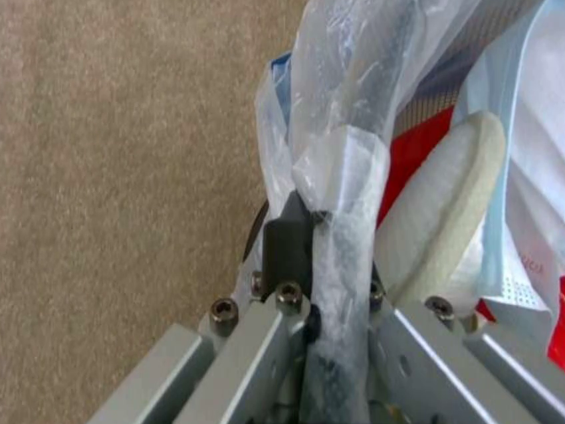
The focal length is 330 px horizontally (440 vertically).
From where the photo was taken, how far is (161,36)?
42.6 centimetres

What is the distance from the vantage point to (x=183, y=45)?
16.99 inches

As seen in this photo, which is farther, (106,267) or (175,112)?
(175,112)

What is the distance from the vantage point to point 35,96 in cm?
37.0

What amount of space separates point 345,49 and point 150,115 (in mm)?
342

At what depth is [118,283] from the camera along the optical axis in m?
0.352

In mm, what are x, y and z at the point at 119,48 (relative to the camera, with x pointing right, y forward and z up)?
(-208, 408, 156)

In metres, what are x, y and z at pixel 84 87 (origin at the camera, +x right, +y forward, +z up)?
(-0.240, 0.387, 0.113)

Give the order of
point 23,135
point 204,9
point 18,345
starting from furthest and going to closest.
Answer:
point 204,9 → point 23,135 → point 18,345

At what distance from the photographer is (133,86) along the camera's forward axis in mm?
403

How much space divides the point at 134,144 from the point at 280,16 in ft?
0.822

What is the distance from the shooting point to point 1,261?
0.327m

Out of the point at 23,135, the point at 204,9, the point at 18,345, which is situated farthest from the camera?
the point at 204,9

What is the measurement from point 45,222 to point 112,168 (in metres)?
0.081

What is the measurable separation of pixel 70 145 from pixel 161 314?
182mm

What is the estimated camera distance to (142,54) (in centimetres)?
41.4

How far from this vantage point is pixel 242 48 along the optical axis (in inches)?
17.82

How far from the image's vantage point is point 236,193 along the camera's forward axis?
0.407 m

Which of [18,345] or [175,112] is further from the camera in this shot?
[175,112]

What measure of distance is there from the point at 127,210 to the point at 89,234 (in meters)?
0.044

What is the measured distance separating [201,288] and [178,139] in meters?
0.142

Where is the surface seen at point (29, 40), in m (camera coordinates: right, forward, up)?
(-0.304, 0.381, 0.154)
